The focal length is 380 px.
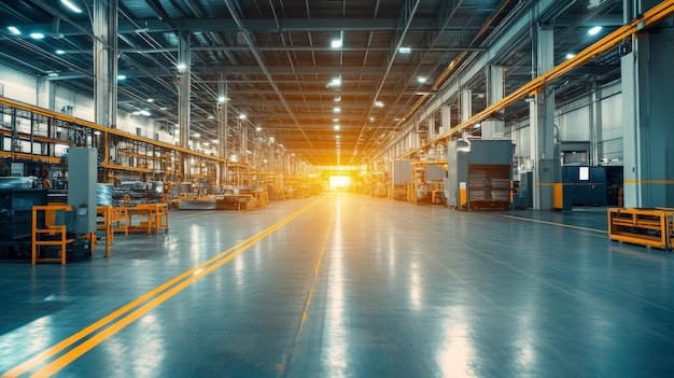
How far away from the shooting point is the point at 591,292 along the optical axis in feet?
15.0

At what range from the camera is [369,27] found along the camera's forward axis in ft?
62.5

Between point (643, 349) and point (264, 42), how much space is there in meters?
22.9

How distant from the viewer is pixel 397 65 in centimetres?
2530

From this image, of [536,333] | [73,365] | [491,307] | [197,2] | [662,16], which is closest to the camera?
[73,365]

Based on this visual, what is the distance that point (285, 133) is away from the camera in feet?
169

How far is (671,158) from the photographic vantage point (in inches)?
411

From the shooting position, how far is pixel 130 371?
2617 mm

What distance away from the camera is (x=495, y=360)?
2773 millimetres

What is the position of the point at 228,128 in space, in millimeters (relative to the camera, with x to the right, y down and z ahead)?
(-11818, -6585, 41312)

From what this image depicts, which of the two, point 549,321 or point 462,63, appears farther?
point 462,63

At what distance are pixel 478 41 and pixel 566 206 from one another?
10568 millimetres

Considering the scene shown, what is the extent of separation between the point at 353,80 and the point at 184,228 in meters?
19.7

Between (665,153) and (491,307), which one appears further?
(665,153)

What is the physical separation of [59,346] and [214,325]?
3.86ft

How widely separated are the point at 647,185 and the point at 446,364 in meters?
11.2

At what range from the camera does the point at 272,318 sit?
365 centimetres

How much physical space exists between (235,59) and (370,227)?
18.4 m

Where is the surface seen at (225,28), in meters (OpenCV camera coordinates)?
(-5.78, -8.32, 19.61)

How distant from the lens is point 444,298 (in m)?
4.30

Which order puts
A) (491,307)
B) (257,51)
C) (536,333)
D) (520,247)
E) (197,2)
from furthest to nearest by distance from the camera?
(257,51) > (197,2) > (520,247) > (491,307) > (536,333)

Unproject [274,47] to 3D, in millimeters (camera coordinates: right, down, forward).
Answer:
(-3518, -7877, 21125)

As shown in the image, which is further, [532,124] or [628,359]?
[532,124]
